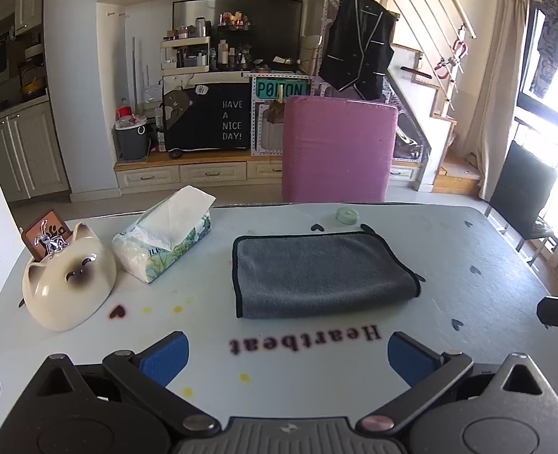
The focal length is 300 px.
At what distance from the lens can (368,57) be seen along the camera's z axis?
167.7 centimetres

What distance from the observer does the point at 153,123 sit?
6.829 feet

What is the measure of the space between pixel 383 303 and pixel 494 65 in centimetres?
296.9

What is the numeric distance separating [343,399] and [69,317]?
16.09 inches

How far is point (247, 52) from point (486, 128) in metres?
2.228

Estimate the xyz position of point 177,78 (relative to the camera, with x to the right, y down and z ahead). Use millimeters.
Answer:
(-676, -1007, 1776)

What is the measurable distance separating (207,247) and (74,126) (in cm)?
191.9

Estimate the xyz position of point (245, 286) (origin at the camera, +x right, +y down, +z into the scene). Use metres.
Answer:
(-0.050, 0.088, 0.442)

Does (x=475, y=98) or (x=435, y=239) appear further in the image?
(x=475, y=98)

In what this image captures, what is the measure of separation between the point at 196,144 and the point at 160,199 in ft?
1.525

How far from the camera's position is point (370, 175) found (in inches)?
79.12

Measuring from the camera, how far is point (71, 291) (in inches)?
13.90

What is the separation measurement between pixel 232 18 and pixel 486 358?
206.8 centimetres

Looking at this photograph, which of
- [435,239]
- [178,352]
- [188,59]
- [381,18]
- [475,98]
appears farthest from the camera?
[475,98]

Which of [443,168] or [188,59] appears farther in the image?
[443,168]

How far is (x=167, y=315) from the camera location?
0.416 metres

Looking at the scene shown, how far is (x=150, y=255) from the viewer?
43.8cm

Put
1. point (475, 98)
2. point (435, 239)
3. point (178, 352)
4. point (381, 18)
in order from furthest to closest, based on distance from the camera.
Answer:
point (475, 98) → point (381, 18) → point (435, 239) → point (178, 352)

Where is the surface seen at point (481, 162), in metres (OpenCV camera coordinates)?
(1.946, -0.685, 2.418)

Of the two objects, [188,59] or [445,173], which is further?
[445,173]

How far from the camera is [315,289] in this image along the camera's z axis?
1.532ft

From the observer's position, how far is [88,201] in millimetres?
2035

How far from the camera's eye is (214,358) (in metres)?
0.367
